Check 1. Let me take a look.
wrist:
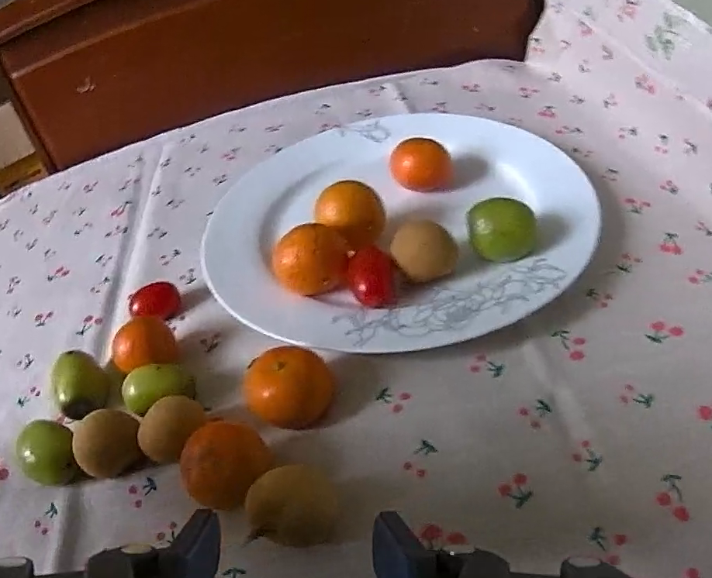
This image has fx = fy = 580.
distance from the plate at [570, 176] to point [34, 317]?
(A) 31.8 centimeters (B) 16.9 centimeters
A
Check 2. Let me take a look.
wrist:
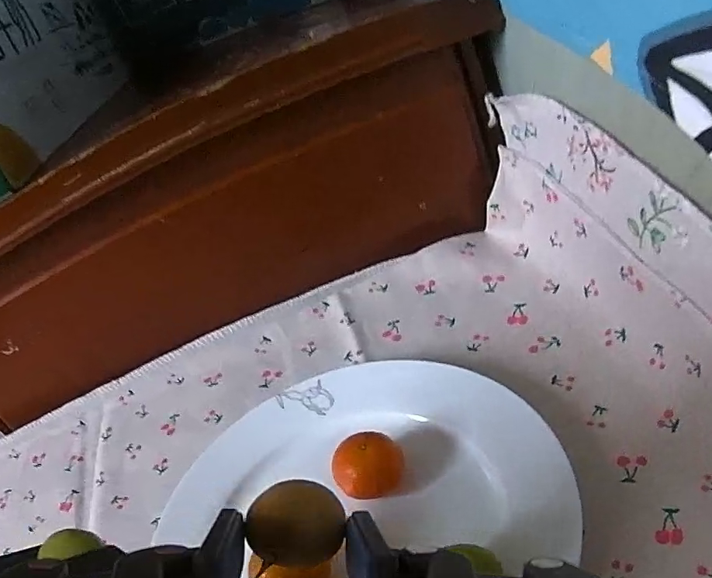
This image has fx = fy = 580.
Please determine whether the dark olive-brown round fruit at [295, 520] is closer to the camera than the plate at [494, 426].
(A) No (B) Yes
B
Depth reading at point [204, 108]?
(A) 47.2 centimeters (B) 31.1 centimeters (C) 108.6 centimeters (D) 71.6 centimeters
B
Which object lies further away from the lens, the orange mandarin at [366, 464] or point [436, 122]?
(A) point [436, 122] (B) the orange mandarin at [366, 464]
A
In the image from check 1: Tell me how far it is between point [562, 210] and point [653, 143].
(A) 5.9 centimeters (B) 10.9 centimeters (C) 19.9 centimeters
B
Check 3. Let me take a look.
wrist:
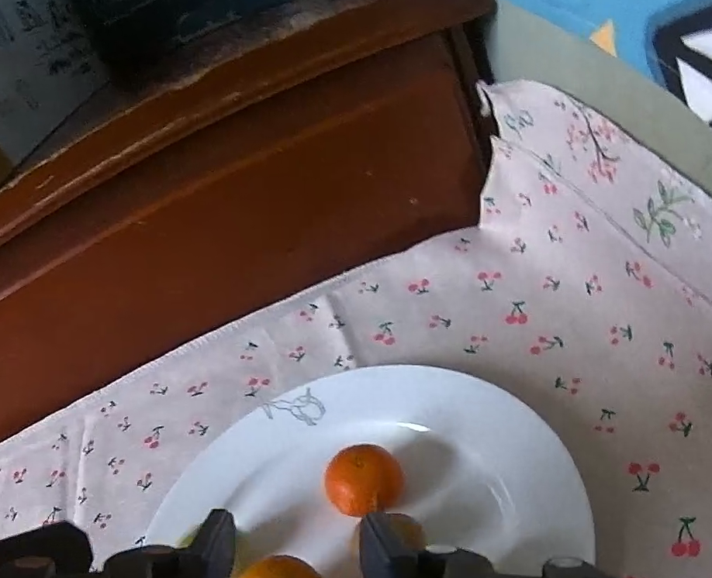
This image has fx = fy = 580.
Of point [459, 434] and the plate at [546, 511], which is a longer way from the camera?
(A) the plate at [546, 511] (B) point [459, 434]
B
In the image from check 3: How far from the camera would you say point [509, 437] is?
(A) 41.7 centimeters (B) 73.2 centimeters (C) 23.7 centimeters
C
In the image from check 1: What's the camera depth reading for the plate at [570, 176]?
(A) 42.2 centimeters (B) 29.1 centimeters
B
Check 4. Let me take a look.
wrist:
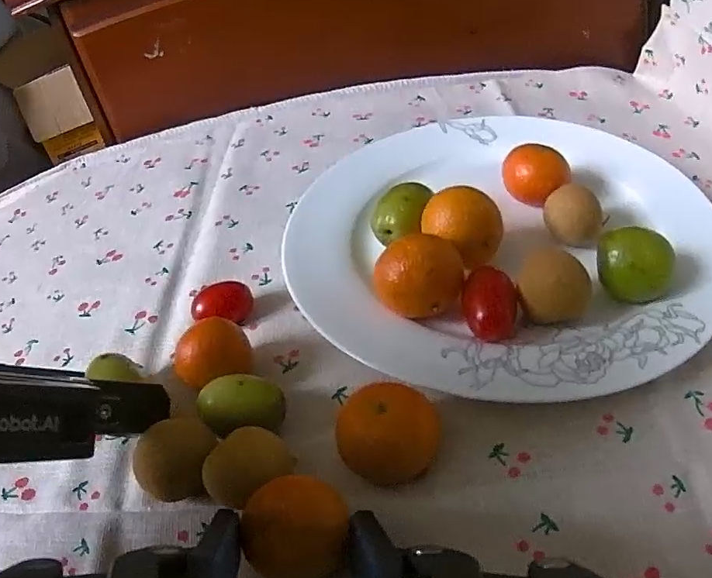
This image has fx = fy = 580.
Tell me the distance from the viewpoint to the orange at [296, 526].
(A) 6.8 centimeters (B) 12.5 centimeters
B
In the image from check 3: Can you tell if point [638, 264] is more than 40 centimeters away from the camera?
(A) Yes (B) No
B
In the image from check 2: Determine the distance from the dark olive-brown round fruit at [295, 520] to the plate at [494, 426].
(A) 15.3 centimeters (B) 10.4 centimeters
A
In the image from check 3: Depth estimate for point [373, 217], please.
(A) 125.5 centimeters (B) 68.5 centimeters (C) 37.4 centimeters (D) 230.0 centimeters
C
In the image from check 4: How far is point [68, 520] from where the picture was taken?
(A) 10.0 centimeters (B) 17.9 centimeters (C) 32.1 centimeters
B
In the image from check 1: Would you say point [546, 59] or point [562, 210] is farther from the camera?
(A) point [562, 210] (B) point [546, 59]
B
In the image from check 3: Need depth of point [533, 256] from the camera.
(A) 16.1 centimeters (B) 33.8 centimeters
B
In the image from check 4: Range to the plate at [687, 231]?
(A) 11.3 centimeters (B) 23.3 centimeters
B
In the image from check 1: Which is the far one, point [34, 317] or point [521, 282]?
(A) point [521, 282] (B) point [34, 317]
B
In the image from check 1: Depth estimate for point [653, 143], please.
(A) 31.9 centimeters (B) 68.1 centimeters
A
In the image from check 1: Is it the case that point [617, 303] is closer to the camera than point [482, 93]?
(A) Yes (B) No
A
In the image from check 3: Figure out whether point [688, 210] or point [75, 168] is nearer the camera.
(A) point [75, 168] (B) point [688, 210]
B
